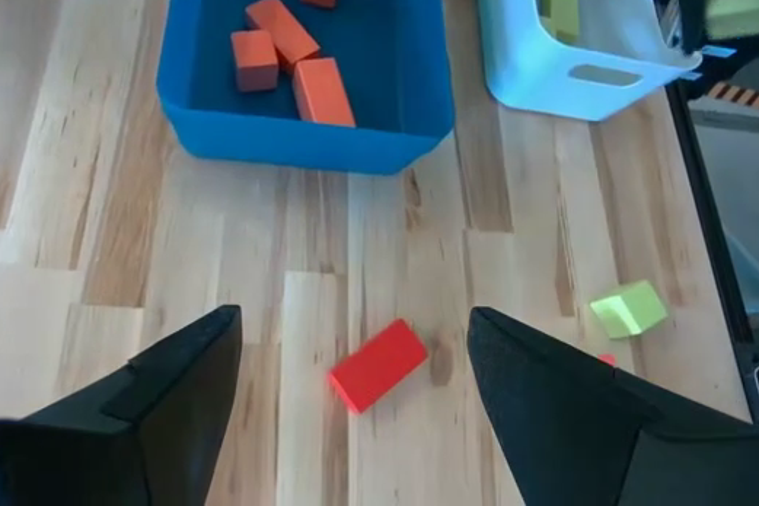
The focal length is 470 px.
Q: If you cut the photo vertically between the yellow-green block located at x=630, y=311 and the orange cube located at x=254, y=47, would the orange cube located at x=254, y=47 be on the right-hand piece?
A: No.
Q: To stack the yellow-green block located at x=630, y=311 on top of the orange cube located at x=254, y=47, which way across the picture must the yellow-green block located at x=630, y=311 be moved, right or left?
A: Left.
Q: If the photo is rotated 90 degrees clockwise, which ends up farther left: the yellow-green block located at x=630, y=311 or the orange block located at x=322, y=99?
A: The yellow-green block.
